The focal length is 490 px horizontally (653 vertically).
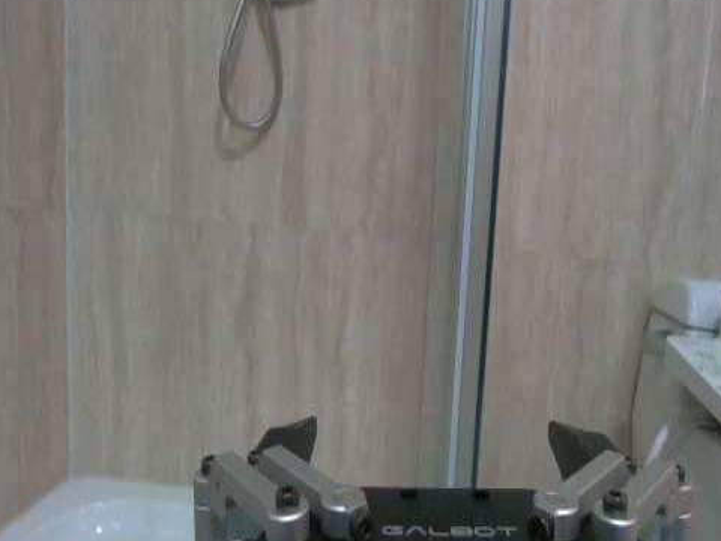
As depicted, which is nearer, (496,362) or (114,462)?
(496,362)

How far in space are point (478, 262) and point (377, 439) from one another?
53.8 centimetres

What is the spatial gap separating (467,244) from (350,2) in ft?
1.873

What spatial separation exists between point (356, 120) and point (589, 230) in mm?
515

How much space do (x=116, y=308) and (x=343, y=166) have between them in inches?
21.16

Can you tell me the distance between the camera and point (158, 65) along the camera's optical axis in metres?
1.042

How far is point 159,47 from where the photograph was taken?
1039 millimetres

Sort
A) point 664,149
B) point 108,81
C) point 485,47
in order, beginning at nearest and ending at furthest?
point 485,47 → point 664,149 → point 108,81

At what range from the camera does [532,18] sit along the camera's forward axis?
0.958m

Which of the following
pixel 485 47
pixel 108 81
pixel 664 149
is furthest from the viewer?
pixel 108 81

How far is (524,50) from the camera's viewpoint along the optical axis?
0.964 meters

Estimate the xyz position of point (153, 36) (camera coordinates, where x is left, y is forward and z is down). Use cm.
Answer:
(41.6, 103.8, -35.8)

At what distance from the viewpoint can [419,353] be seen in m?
1.030

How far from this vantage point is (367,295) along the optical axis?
103.4cm

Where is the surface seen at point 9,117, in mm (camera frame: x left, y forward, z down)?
(623, 939, -205)

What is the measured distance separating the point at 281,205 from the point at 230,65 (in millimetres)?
236

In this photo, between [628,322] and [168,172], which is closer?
[628,322]

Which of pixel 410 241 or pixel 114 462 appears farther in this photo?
pixel 114 462

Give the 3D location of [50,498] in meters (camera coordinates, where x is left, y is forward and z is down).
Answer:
(0.636, 1.075, 0.354)

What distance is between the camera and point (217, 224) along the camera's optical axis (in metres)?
1.057

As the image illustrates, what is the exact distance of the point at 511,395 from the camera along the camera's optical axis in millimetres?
1023

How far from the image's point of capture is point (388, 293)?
102.8 centimetres

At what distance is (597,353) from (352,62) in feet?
2.264
